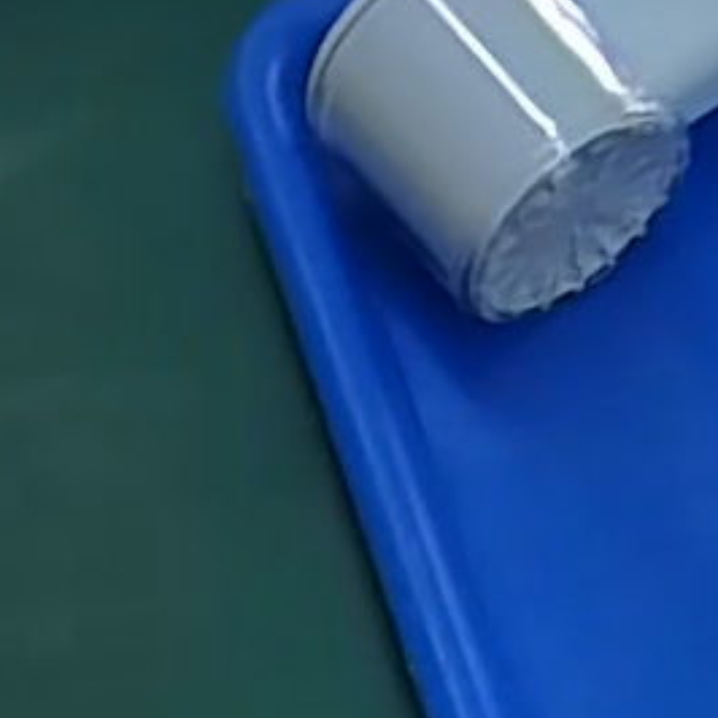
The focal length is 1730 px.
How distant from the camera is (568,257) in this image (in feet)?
1.19

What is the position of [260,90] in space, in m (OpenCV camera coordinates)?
(-0.021, -0.056, 0.370)

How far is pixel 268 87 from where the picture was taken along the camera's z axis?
37.3cm

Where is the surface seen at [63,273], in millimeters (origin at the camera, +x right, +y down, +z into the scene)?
(-65, -19, 385)

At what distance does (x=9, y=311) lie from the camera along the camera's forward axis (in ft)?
1.24

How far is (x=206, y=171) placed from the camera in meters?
0.40

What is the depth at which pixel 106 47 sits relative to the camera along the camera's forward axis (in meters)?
0.42

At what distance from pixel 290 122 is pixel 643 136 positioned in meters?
0.08

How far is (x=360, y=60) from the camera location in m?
0.34

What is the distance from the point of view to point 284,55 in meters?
0.38

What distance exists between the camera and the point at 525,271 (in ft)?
1.17

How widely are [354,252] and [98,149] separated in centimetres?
7.2

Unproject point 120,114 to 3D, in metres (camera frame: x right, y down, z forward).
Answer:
(-0.056, -0.057, 0.409)

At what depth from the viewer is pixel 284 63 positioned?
1.242 ft
